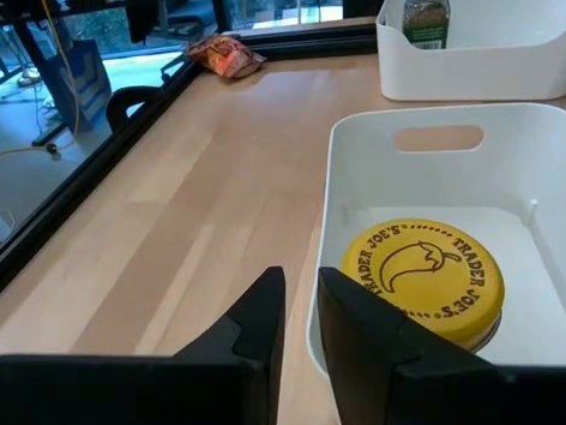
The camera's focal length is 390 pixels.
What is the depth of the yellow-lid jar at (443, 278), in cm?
11.8
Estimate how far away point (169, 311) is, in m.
0.27
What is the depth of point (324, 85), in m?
0.50
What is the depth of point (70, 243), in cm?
35.0
